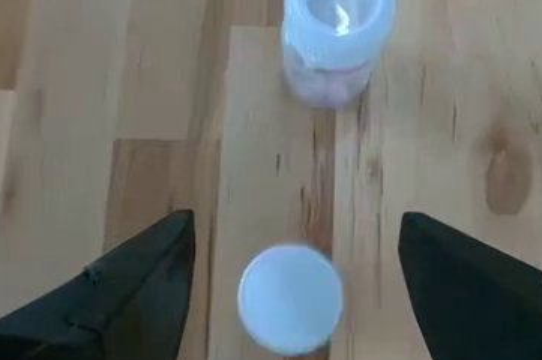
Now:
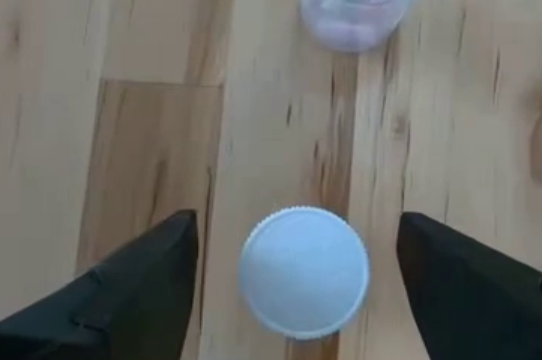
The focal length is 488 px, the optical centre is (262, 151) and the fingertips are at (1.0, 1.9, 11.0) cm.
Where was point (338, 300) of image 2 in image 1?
[320, 319]
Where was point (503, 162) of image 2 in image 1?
[464, 198]
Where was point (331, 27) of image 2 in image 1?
[310, 89]
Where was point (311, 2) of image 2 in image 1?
[292, 71]
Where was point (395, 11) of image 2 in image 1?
[364, 74]
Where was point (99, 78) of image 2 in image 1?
[113, 139]
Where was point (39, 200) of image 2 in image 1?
[63, 245]
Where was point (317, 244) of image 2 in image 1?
[301, 275]
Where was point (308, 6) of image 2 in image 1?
[290, 73]
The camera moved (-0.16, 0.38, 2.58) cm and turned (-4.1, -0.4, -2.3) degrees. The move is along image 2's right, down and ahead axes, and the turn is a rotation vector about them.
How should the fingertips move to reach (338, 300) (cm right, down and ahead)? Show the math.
Match in image 1: (320, 319)
Lens distortion: small
With the camera's turn undone = (320, 319) rotated by (4.1, 0.4, 2.3) degrees = (316, 283)
Shift in x = 316 - 338 = -22 px
Pixels from centre = 316 - 262 = 54 px
Depth = (focal length * move right - pixels from centre * move ahead) / shift = (488 * (-0.16) - 54 * 2.58) / (-22) = (-78.08 - 139.32) / (-22) = -217.4 / (-22) = 9.9 cm
Right of the camera = (x - centre x) * depth / focal length = (338 - 262) * 9.9 / 488 = 1.5 cm
Down from the camera = (y - centre y) * depth / focal length = (300 - 151) * 9.9 / 488 = 3.0 cm
Offset = (right, down, depth) - fingertips = (1.5, 3.0, 9.9) - (1.0, 1.9, 11.0) = (0.5, 1.1, -1.1) cm
Between the fingers? yes
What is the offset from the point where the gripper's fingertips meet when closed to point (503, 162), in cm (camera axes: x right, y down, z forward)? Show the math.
Match in image 1: (464, 198)
Lens distortion: small
With the camera's turn undone = (464, 198) rotated by (4.1, 0.4, 2.3) degrees = (466, 171)
Shift in x = 466 - 503 = -37 px
Pixels from centre = 466 - 262 = 204 px
Depth = (focal length * move right - pixels from centre * move ahead) / shift = (488 * (-0.16) - 204 * 2.58) / (-37) = (-78.08 - 526.32) / (-37) = -604.4 / (-37) = 16.3 cm
Right of the camera = (x - centre x) * depth / focal length = (503 - 262) * 16.3 / 488 = 8.0 cm
Down from the camera = (y - centre y) * depth / focal length = (162 - 151) * 16.3 / 488 = 0.4 cm
Offset = (right, down, depth) - fingertips = (8.0, 0.4, 16.3) - (1.0, 1.9, 11.0) = (7.0, -1.5, 5.3) cm
Between the fingers? no
